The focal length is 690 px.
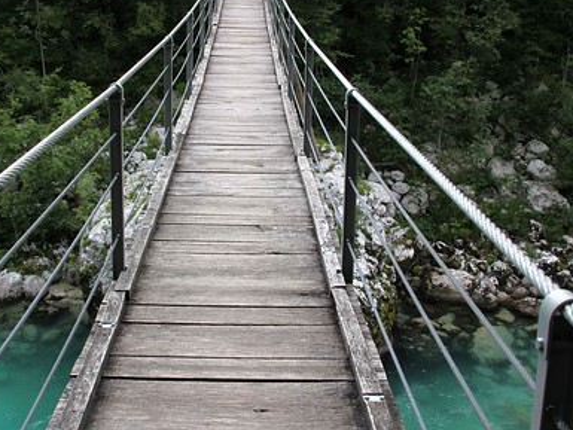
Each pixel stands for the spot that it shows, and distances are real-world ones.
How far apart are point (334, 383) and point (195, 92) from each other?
5.60m

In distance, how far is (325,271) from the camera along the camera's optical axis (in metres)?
3.73

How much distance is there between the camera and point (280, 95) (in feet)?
26.3

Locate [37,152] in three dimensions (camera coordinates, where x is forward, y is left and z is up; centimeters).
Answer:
(223, 83, 21)

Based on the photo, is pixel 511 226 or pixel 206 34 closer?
pixel 206 34

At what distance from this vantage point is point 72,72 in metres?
16.7

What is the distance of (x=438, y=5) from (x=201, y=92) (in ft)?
38.2

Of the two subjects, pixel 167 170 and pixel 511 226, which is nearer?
pixel 167 170

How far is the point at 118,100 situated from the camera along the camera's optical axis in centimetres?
335

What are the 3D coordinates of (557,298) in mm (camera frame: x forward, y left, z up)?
(1227, -466, -142)

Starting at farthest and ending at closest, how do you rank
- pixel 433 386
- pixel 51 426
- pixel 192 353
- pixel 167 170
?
pixel 433 386 > pixel 167 170 > pixel 192 353 > pixel 51 426

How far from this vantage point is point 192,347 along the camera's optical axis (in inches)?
119

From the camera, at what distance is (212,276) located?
3.69 m

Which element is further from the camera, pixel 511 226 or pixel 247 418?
pixel 511 226

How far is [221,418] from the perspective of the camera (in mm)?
2534

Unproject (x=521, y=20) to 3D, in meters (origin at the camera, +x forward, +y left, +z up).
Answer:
(17.82, -6.03, 5.02)

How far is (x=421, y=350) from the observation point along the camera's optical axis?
10.2m

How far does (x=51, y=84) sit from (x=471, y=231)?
10.0m

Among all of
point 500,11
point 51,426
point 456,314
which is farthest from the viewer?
point 500,11

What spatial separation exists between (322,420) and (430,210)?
12.4 meters

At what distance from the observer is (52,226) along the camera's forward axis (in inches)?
492

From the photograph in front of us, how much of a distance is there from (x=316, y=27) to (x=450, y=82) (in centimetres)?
337

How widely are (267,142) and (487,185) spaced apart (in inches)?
399
